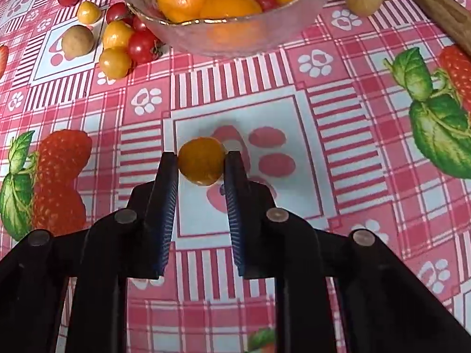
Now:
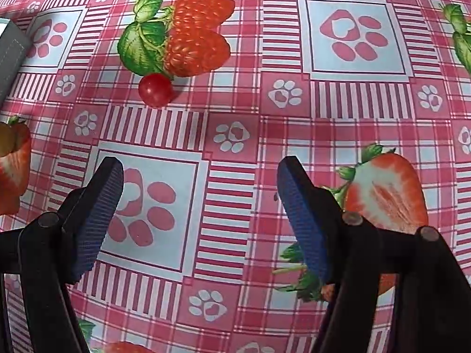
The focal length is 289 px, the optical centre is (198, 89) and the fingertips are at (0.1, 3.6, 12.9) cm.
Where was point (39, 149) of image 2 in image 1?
out of view
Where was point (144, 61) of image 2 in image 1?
[17, 224]
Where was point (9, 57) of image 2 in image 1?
out of view
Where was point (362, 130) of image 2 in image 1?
[248, 312]
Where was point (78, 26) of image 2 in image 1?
out of view
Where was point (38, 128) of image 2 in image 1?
out of view
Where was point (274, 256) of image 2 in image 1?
out of view
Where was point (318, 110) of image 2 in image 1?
[187, 291]
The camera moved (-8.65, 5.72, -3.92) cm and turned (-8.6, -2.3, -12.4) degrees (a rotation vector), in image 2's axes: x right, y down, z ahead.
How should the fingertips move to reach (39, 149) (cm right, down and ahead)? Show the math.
Match in image 1: out of view, so can't triangulate
Depth by eye: about 18.3 cm
Right of the camera: about -11.6 cm
Down from the camera: about 4.4 cm
Offset = (right, down, depth) - fingertips = (-11.6, 4.4, 18.3) - (0.1, 3.6, 12.9) = (-11.7, 0.8, 5.4) cm
Between the fingers? no
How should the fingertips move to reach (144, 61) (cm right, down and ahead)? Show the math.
Match in image 1: (17, 224)
Lens distortion: too large to triangulate
Depth by eye: about 19.7 cm
Right of the camera = (x - centre x) * depth / focal length = (144 - 198) * 19.7 / 289 = -3.7 cm
Down from the camera = (y - centre y) * depth / focal length = (61 - 89) * 19.7 / 289 = -1.9 cm
Offset = (right, down, depth) - fingertips = (-3.7, -1.9, 19.7) - (0.1, 3.6, 12.9) = (-3.8, -5.5, 6.8) cm
Between the fingers? no
